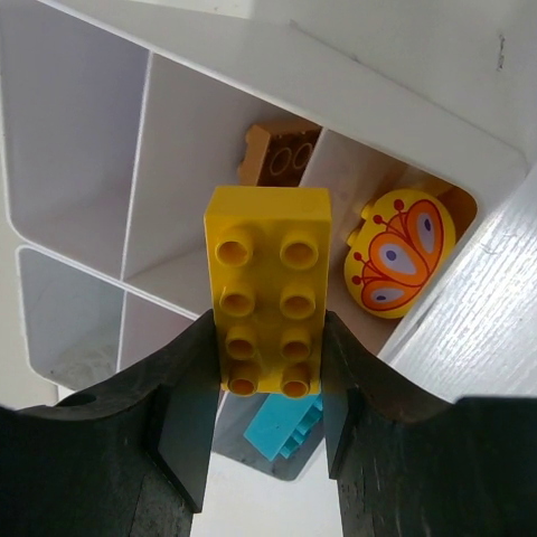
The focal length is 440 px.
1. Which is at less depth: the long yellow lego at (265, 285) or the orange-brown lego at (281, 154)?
long yellow lego
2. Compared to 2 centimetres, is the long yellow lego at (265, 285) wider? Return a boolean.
true
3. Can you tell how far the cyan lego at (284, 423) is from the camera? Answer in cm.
20.6
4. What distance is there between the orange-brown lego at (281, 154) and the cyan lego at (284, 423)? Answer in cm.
12.2
